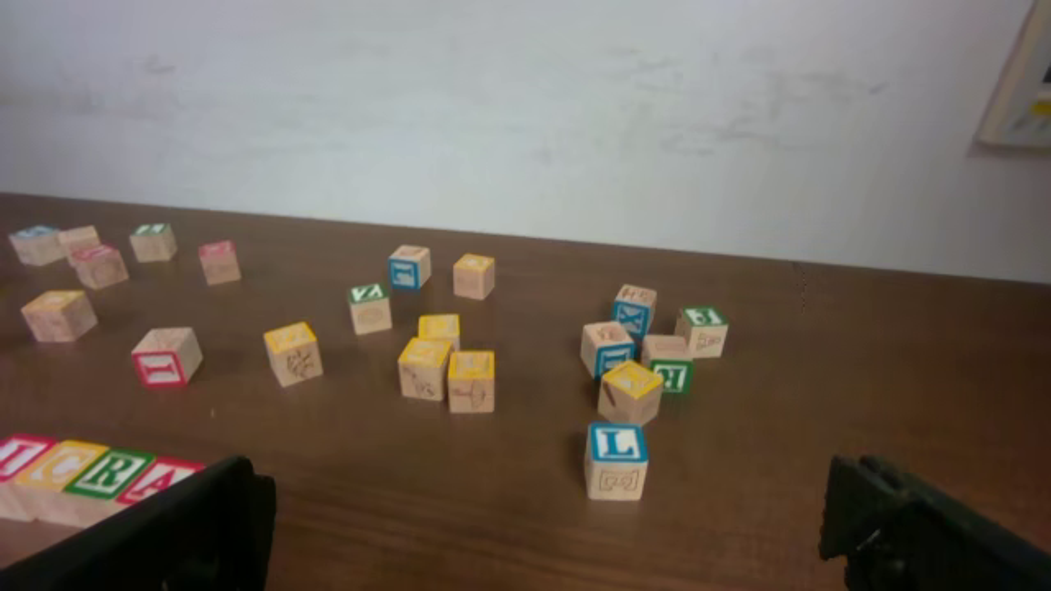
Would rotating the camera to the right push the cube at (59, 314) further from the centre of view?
yes

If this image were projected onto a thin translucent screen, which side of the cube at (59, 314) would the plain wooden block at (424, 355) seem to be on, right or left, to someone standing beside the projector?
right

